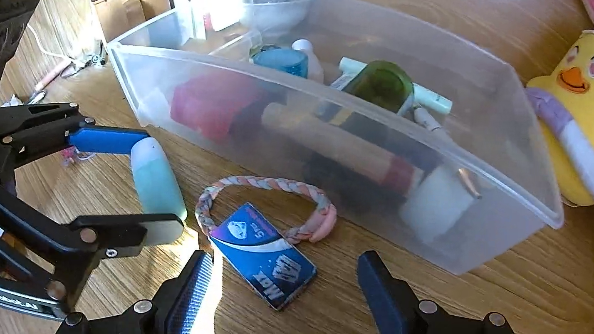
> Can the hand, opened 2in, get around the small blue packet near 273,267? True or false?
true
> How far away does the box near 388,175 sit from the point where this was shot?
approx. 4in
